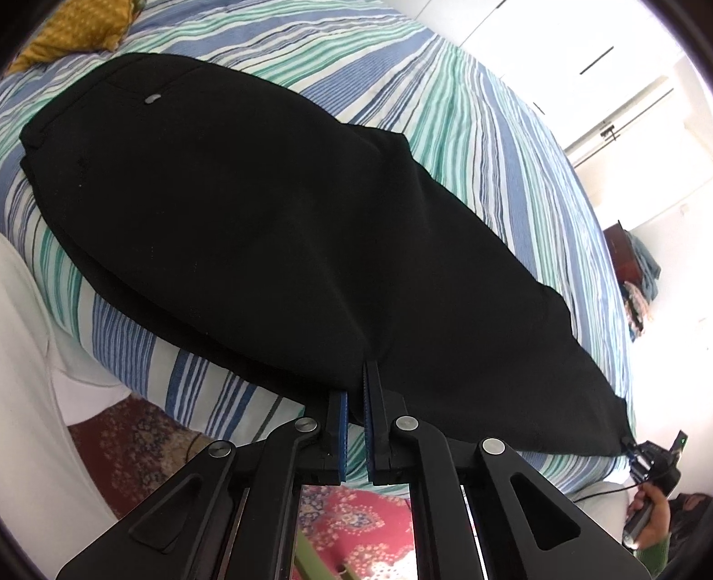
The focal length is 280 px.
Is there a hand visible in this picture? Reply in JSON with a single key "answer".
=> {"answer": "yes"}
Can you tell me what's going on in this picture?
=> A black garment is spread out on a striped bed while a black gripper reaches toward its edge and a hand holds another device at the far right.
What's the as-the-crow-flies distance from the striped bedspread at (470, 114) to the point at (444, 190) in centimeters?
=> 34.5
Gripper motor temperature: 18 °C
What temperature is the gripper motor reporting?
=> 18 °C
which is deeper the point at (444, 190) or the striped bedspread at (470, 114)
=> striped bedspread at (470, 114)
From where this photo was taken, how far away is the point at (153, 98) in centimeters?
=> 12.6
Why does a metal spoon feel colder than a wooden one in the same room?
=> Metal conducts heat away from your hand faster than wood does.
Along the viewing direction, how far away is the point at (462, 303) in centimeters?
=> 19.4
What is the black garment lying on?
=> A striped bedspread
